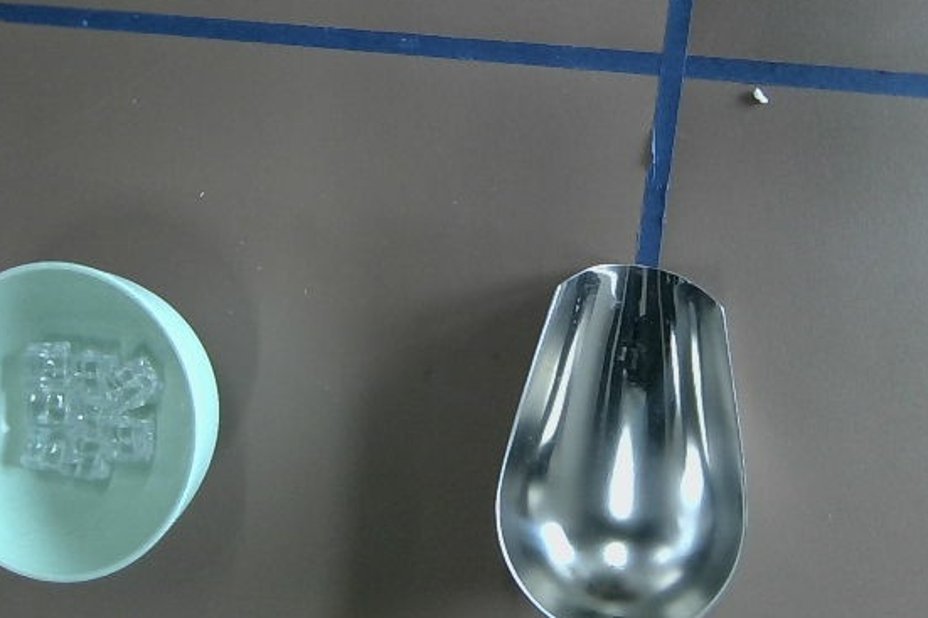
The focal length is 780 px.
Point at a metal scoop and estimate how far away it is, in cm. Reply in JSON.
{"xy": [620, 502], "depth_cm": 32.1}
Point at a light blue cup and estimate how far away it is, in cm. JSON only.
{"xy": [56, 527], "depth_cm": 36.3}
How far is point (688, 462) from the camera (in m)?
0.316
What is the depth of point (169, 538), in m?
0.383
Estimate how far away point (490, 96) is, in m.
0.356
